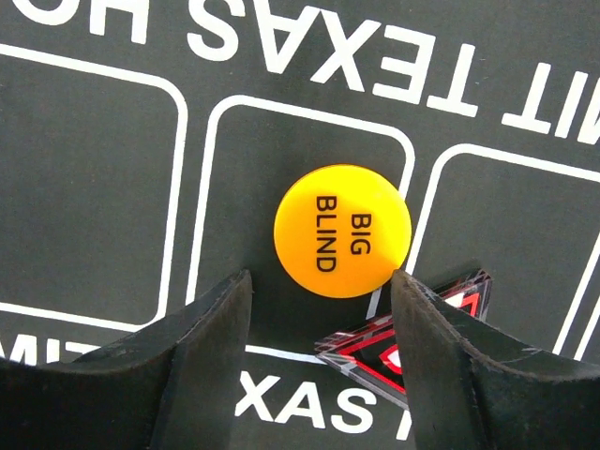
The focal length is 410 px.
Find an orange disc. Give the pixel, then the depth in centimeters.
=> <341, 232>, 13.8 cm
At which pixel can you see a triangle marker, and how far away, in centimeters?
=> <370, 348>, 14.8 cm
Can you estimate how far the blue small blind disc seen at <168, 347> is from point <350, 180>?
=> No blue small blind disc in view, so I can't say.
